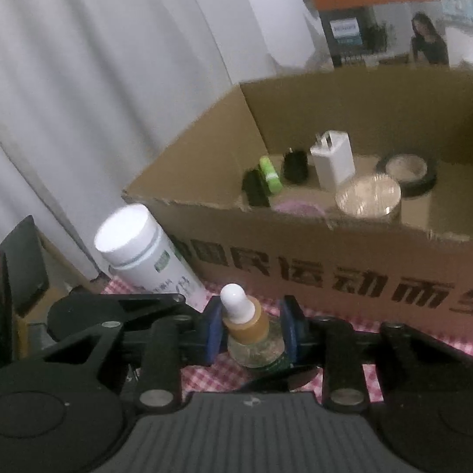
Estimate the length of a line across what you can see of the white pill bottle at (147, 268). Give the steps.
Physical size ≈ 4.7 cm
Opposite edges: (127, 283), (176, 248)
Size in the image = √((176 - 127)² + (283 - 248)²) = 60 px
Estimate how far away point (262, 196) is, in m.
0.342
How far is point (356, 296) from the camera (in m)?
0.201
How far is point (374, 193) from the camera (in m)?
0.249
